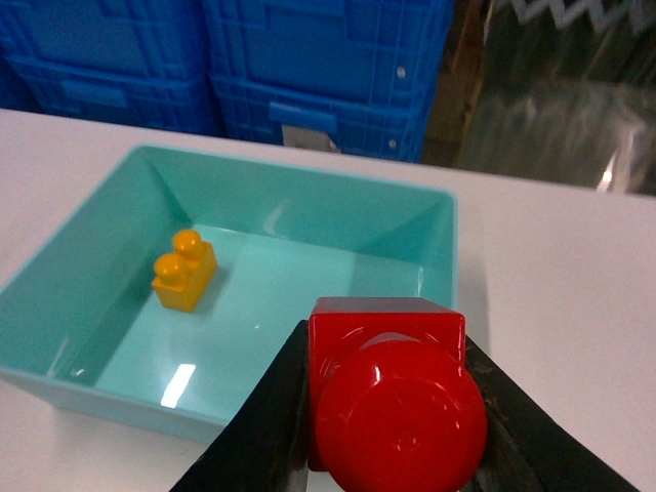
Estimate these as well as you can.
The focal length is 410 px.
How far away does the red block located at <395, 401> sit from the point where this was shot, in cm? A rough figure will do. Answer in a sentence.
Looking through the camera, the red block located at <395, 401> is about 6 cm away.
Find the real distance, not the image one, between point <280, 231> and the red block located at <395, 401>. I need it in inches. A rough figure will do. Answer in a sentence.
The estimated distance from the red block located at <395, 401> to point <280, 231> is 15 in.
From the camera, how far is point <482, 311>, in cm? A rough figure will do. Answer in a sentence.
The distance between the lens and point <482, 311> is 41 cm.
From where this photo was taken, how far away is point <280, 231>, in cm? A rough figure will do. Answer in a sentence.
Relative to the camera, point <280, 231> sits at a depth of 44 cm.
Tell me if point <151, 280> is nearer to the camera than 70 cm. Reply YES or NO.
YES
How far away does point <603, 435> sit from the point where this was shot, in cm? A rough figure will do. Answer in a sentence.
From where the picture was taken, point <603, 435> is about 33 cm away.
